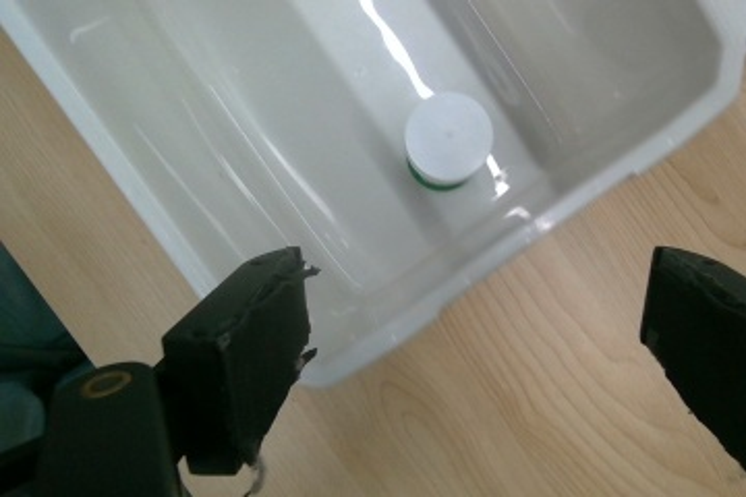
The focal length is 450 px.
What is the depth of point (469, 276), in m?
0.133
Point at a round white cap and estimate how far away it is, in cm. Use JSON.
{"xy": [450, 131], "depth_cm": 20.2}
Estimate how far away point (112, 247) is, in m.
0.253
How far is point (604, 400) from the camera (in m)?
0.265
